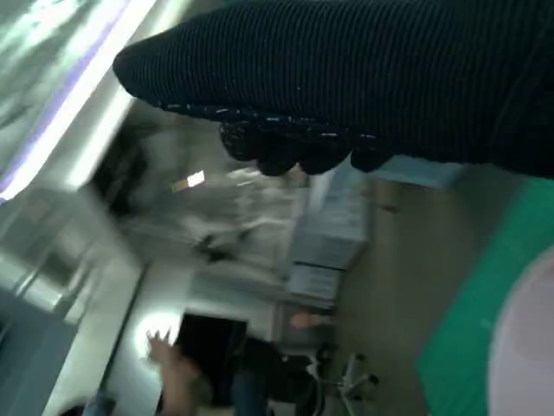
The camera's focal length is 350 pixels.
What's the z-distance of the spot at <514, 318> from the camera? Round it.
About 0.24 meters.
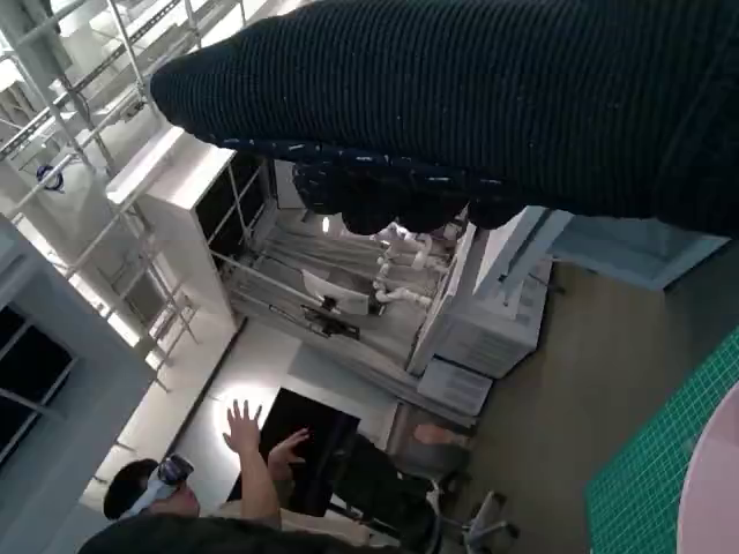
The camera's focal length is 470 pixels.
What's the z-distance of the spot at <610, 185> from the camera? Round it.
About 0.07 meters.
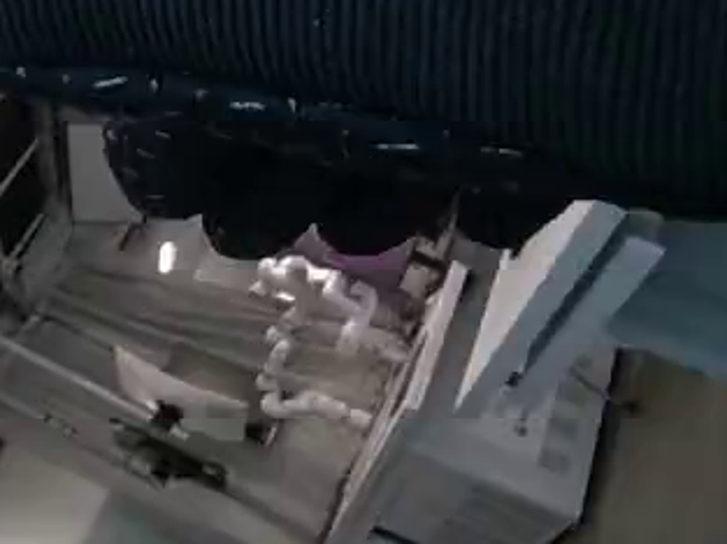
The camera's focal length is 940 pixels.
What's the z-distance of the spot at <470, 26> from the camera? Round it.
About 0.08 meters.
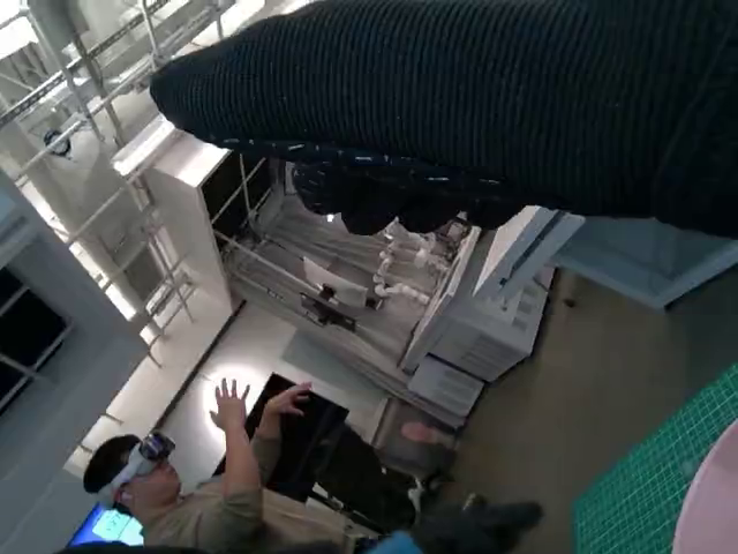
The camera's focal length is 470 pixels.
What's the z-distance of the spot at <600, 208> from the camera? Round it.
About 0.08 meters.
